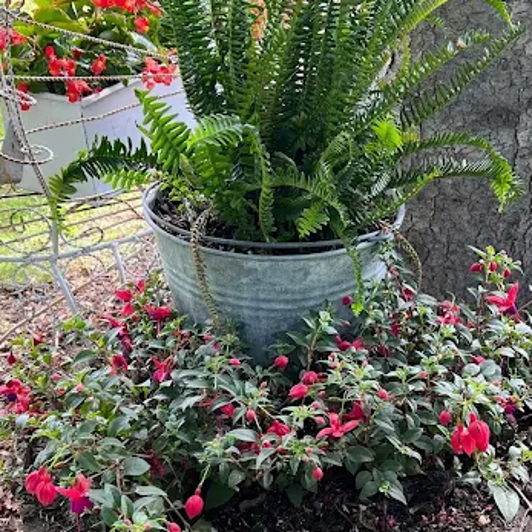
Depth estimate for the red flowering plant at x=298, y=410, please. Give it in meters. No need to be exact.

1.2 m

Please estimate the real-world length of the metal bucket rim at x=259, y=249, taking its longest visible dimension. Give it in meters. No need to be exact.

0.3 m

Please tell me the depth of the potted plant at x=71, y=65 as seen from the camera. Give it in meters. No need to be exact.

1.8 m

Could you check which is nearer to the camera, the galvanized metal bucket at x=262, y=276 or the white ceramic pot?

the galvanized metal bucket

